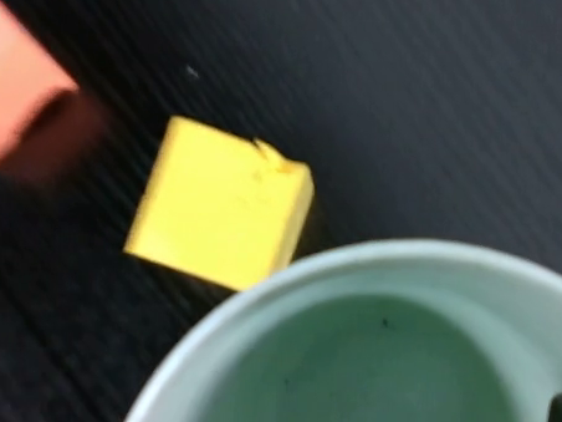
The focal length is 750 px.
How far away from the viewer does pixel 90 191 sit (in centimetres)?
24.5

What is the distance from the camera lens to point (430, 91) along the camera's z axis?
245 millimetres

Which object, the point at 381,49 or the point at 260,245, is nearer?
the point at 260,245

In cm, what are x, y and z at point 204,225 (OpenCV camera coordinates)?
(-2.2, 0.4, 21.5)

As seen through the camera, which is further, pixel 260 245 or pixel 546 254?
pixel 546 254

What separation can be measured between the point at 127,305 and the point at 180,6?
0.100m

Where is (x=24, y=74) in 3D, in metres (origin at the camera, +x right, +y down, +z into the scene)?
(-0.076, -0.040, 0.229)

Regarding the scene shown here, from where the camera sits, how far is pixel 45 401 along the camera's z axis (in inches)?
9.25

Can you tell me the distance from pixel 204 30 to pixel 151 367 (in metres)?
0.112

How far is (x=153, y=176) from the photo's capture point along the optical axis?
243 mm

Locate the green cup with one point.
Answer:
(379,407)

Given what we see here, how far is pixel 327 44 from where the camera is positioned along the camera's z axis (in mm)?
249

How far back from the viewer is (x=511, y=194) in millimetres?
243

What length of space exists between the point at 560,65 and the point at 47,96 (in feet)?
0.548

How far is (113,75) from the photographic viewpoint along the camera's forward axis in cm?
25.0

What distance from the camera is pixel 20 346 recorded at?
0.238m

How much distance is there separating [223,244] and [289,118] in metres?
0.054
